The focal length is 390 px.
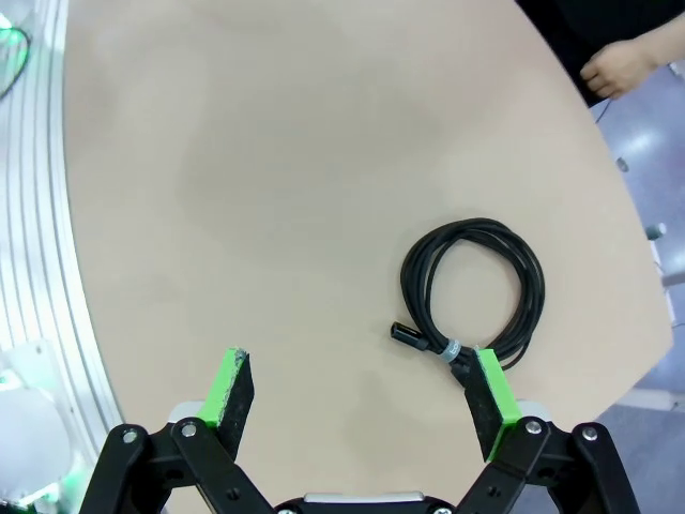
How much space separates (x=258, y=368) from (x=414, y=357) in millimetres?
130

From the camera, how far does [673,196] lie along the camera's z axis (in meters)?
1.542

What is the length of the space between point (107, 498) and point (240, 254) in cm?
25.9

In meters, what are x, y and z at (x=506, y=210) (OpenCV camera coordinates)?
(0.160, -0.056, 0.356)

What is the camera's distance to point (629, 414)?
1128 millimetres

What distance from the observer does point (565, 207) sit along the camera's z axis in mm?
369

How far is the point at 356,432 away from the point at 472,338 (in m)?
0.129

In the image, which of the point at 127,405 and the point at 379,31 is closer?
the point at 127,405

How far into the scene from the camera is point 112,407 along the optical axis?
403mm

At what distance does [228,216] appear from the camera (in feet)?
1.044

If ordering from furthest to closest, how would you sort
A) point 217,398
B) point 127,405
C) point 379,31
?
1. point 379,31
2. point 127,405
3. point 217,398

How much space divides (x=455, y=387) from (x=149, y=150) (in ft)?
1.152

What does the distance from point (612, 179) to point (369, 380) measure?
1.244 ft

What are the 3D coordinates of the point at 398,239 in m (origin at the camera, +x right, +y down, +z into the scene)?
(0.048, -0.024, 0.335)

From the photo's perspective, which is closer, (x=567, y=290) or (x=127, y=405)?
(x=127, y=405)

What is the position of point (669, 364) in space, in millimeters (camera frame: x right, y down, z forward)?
(1497, 447, 1284)

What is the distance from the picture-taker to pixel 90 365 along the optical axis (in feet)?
1.336

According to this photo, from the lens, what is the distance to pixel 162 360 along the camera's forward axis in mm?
289

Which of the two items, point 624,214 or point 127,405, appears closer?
point 127,405

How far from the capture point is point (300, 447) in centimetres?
29.2

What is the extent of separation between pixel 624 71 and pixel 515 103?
1.128 feet

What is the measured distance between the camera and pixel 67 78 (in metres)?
0.321

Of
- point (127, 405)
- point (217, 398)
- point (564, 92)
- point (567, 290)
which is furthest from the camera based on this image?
point (564, 92)
